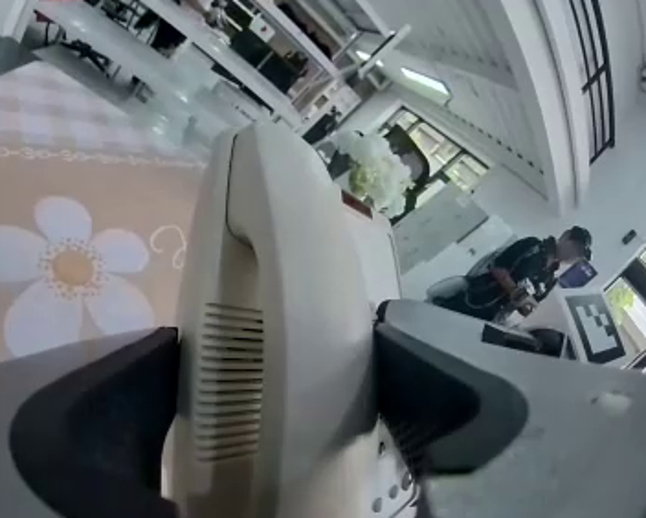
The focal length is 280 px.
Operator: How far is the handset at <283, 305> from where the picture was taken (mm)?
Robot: The handset at <283, 305> sits about 83 mm away.
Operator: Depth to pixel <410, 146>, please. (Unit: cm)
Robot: Approximately 109.8 cm.
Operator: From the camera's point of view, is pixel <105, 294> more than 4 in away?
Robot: yes
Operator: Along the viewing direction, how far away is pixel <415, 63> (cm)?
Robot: Looks like 337.8 cm.
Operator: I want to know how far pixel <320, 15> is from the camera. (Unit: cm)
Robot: 428.8 cm from the camera.
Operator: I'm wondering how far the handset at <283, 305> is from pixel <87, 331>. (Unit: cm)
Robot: My estimate is 21.9 cm.
